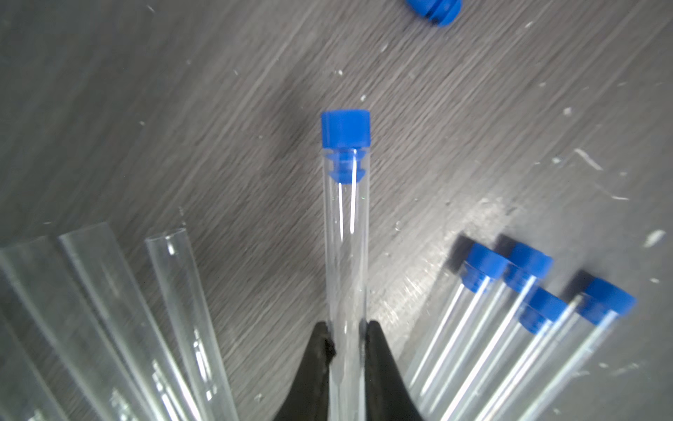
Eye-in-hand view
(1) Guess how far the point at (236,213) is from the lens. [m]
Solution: 0.113
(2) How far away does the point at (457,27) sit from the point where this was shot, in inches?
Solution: 4.0
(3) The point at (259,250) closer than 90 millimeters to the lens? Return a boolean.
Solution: false
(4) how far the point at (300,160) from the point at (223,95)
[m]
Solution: 0.043
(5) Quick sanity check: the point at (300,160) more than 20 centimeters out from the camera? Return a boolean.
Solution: false
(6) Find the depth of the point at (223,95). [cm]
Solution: 10.5
